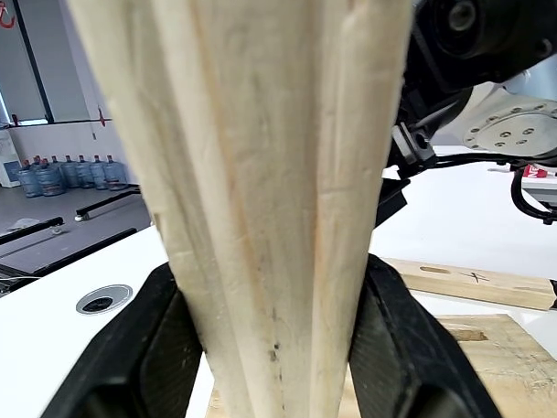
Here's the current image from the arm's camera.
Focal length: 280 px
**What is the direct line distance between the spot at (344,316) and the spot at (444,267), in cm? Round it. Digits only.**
30

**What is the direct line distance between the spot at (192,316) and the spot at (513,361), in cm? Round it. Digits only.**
25

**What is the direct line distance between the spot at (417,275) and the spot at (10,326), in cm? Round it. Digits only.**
41

